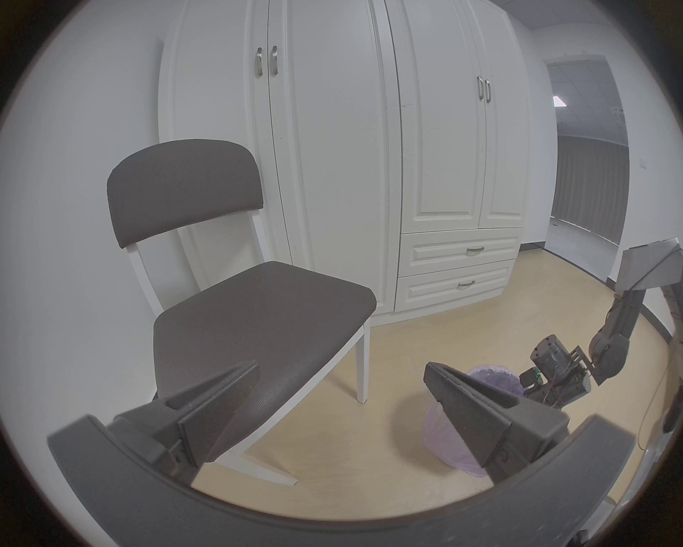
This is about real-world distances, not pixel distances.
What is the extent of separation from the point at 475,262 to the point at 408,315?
16.55 inches

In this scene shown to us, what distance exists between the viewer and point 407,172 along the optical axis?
554 millimetres

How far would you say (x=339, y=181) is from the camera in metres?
0.54

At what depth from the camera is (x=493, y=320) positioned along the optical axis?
30.73 inches

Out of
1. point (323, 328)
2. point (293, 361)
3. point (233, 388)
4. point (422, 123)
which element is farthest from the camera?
point (422, 123)

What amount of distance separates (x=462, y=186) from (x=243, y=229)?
82.1 cm

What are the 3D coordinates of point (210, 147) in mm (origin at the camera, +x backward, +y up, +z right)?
(-339, 312, -322)

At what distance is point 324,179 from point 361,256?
11.62 inches

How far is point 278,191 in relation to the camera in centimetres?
52.4

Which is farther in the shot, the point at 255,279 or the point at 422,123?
the point at 422,123

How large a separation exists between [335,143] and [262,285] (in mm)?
456

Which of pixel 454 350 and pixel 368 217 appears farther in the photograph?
pixel 454 350

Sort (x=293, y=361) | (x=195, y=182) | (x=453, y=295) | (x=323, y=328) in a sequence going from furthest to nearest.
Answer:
(x=453, y=295)
(x=195, y=182)
(x=323, y=328)
(x=293, y=361)

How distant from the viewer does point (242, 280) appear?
42.6cm

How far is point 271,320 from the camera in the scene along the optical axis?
0.952 ft

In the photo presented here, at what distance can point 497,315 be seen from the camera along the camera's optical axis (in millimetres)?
808

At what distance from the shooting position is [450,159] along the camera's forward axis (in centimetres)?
54.5

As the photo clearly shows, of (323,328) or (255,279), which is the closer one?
(323,328)

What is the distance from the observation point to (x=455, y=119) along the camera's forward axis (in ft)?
1.55

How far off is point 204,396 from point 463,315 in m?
1.08

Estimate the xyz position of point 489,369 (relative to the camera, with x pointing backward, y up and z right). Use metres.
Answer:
(-0.348, -0.236, 0.369)

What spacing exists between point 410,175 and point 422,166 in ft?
0.19

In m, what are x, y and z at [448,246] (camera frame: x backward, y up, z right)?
(-0.704, 0.118, 0.448)
